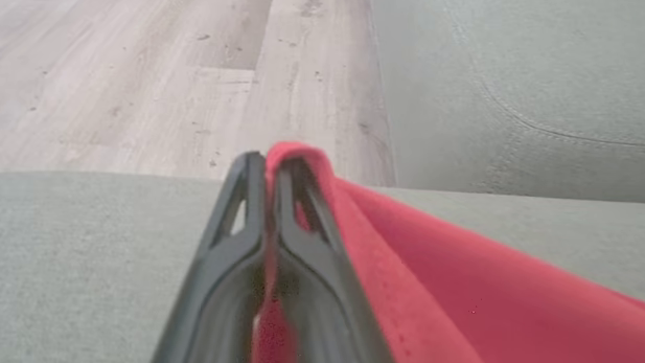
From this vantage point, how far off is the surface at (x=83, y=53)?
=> 45.2 in
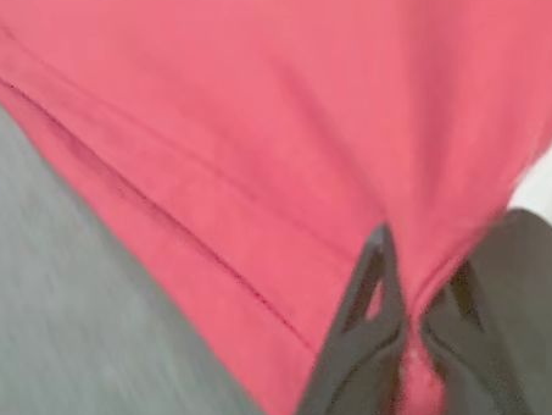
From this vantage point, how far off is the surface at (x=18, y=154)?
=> 8.1 in
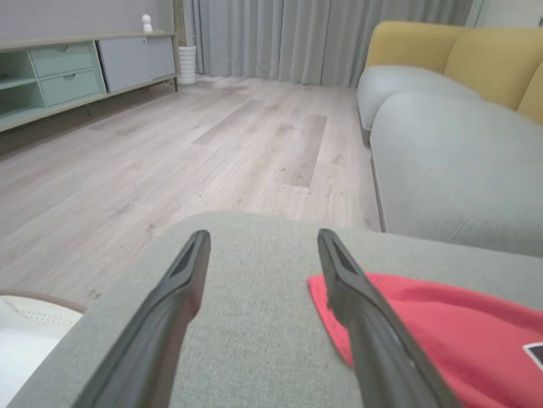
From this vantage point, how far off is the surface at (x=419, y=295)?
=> 9.8 in
